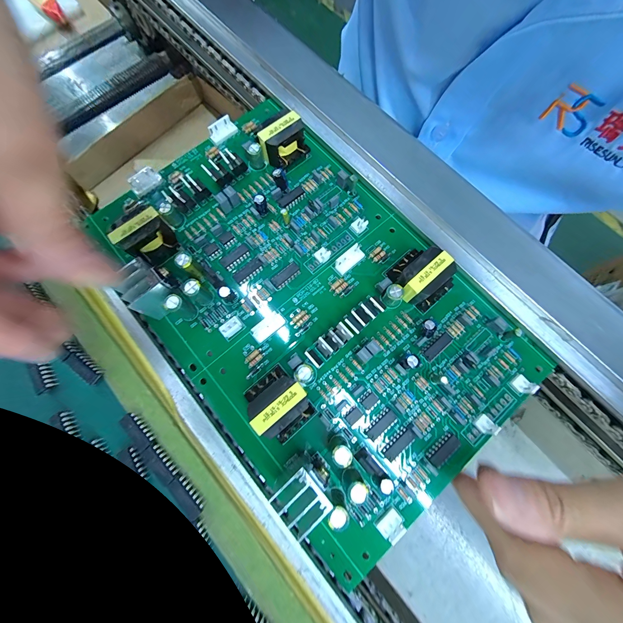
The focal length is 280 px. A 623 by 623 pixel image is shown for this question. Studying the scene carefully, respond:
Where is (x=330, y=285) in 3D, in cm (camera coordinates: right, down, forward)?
(1.2, -1.6, 17.1)

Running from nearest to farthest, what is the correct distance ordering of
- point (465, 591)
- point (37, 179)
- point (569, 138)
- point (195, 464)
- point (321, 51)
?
point (37, 179) → point (195, 464) → point (569, 138) → point (465, 591) → point (321, 51)

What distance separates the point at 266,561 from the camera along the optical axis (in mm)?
122

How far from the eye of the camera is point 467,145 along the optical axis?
7.56 inches

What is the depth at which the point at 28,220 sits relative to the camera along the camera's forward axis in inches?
3.62

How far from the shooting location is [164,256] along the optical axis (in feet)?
0.57

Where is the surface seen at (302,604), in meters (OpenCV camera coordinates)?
(-0.004, 0.125, 0.118)

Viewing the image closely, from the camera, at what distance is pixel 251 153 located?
0.18 m

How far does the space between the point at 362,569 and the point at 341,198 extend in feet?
0.69

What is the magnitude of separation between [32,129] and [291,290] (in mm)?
121

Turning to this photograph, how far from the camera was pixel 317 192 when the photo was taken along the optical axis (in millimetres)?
188

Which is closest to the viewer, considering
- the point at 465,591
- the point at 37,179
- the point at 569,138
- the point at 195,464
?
the point at 37,179

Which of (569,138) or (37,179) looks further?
(569,138)

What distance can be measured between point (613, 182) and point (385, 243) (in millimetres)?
122

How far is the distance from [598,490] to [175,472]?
6.74 inches

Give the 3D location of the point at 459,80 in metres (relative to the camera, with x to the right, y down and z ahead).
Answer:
(0.086, -0.133, 0.159)

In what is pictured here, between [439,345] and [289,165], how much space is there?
0.15m

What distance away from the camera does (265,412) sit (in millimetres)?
134

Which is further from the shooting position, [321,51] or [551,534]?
[321,51]

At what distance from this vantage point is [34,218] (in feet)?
0.30

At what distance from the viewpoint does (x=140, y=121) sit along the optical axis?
11.83 inches

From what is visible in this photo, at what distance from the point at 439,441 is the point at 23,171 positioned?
205mm
